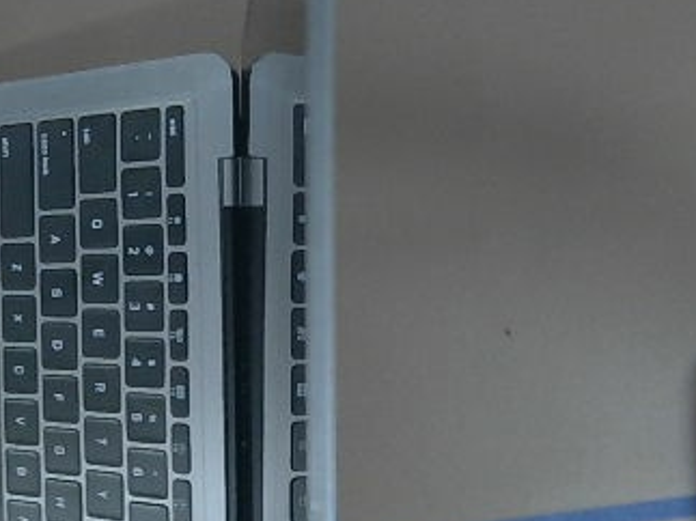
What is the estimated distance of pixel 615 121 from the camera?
45.4 cm

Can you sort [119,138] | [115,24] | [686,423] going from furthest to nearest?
[686,423] > [115,24] > [119,138]

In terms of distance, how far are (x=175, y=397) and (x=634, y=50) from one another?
0.834ft

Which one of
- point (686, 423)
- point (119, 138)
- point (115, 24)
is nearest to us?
point (119, 138)

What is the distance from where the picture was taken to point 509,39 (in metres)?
0.45

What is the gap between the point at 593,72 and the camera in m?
0.45

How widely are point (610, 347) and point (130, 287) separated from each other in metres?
0.22

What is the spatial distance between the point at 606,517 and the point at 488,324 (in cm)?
10.3

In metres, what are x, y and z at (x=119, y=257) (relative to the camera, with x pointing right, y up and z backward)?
(-0.083, 0.001, -0.357)

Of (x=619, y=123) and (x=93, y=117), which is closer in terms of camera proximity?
(x=93, y=117)

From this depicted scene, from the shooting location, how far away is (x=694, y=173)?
458 millimetres

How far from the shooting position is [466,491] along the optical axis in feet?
1.46

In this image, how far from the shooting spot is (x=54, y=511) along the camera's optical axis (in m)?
0.37

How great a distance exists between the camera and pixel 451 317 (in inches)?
17.43

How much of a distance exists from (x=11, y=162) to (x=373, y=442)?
19.3cm

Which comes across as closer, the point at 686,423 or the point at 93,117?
the point at 93,117

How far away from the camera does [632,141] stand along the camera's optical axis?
45.5 cm

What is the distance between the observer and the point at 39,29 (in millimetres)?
424

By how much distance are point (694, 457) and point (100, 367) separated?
268 mm

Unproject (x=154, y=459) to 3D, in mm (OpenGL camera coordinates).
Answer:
(-69, -71, -348)

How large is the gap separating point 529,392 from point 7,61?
26.8cm

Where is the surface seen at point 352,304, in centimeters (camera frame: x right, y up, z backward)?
(0.2, -1.9, -43.6)
